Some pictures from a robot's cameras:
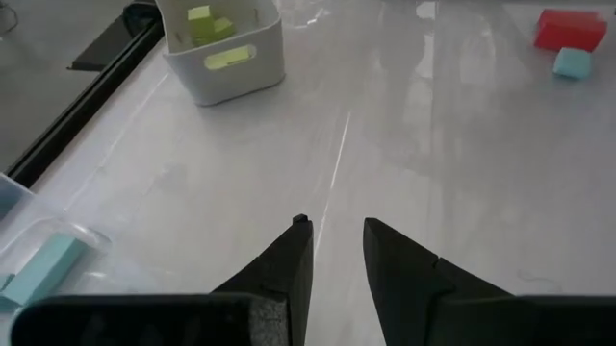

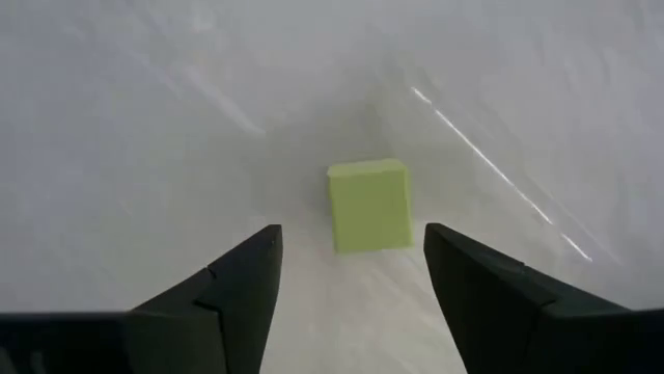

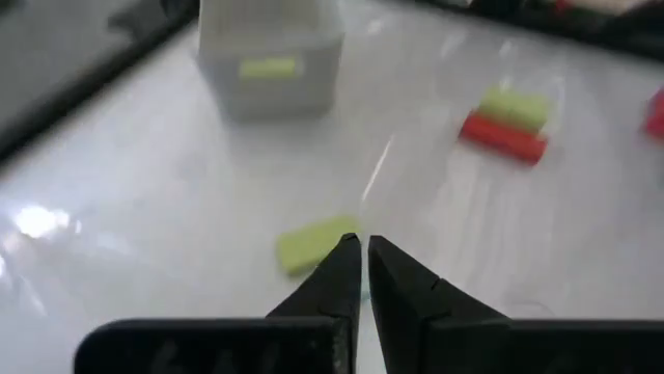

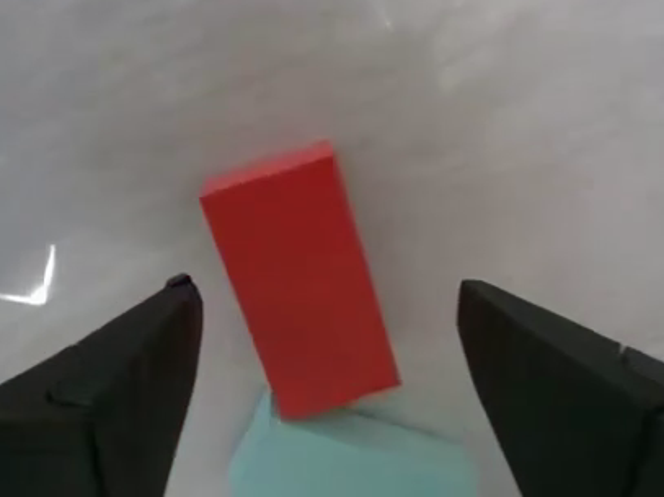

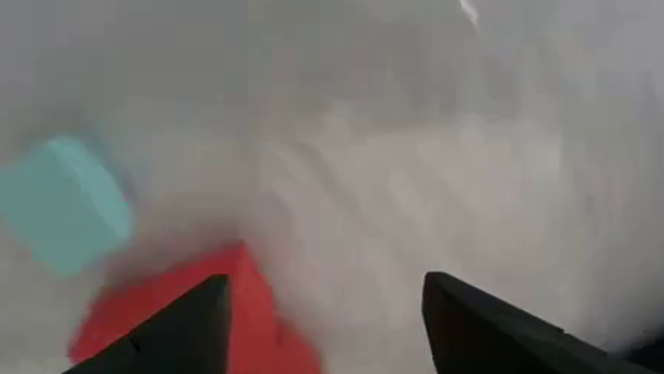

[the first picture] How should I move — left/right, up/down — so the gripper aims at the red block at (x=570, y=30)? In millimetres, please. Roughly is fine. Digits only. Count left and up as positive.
(-292, 93)
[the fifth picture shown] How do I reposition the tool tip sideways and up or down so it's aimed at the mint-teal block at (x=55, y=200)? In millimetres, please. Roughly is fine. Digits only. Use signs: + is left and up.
(93, 1)
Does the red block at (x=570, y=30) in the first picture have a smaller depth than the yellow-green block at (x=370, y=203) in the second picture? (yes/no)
No
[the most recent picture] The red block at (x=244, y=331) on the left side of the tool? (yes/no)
Yes
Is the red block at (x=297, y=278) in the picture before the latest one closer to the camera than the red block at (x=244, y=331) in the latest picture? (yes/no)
Yes
